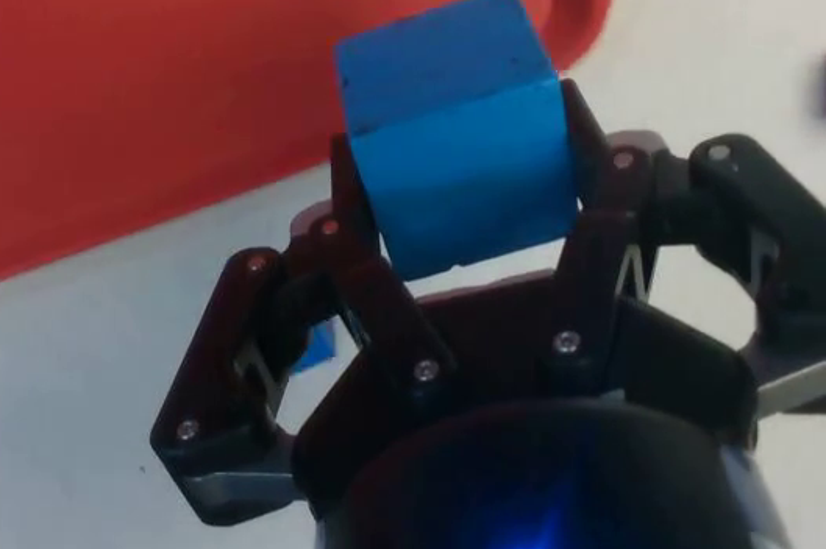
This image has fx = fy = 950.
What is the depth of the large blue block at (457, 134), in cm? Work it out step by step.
True size ≈ 4.3 cm
Opposite edges: (356, 165), (562, 103)
Size in pixels = √((562 - 356)² + (165 - 103)²) = 215 px
Distance from the camera = focal length · true size / size in pixels = 950 · 4.3 / 215 = 19.0 cm
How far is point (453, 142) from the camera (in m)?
0.20
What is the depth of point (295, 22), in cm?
35.1
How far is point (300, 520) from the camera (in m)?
0.51
